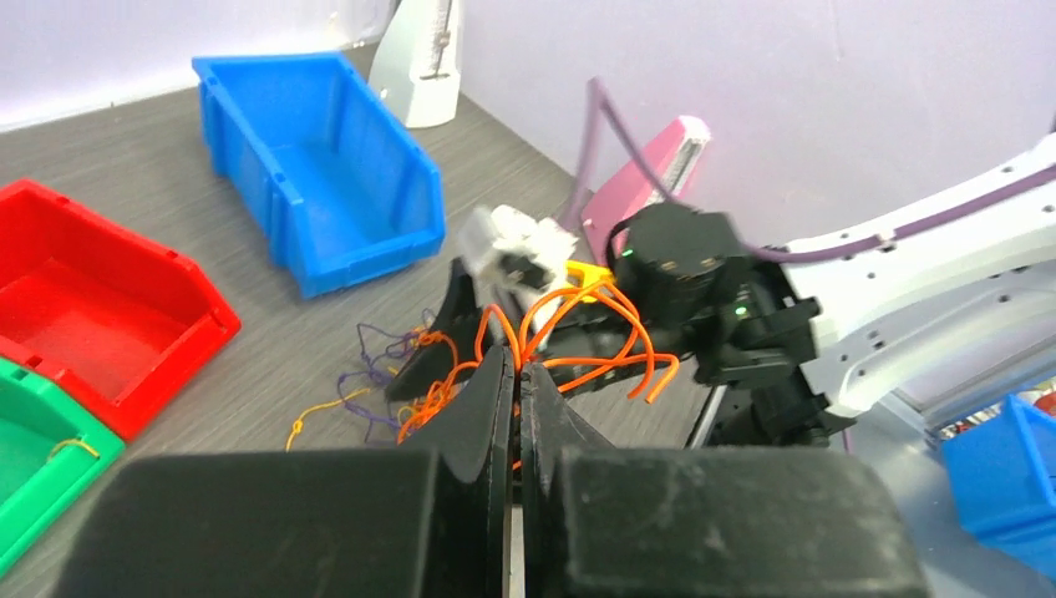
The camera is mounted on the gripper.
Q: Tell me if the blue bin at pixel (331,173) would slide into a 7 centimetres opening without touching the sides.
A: No
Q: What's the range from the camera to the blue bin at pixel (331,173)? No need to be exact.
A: The camera is 0.63 metres from the blue bin at pixel (331,173).
